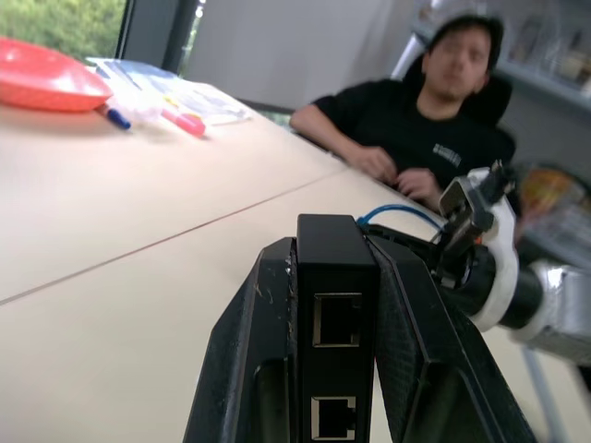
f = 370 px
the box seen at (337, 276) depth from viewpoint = 77 mm
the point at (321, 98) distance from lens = 1017 mm
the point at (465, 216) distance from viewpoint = 232 mm
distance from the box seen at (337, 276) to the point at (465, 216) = 185 mm
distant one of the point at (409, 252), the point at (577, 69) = the point at (577, 69)
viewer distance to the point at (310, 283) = 77 mm
